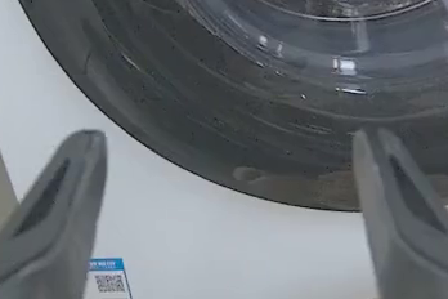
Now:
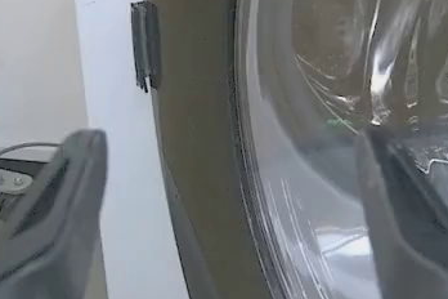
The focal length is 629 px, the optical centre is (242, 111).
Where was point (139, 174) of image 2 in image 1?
[30, 69]
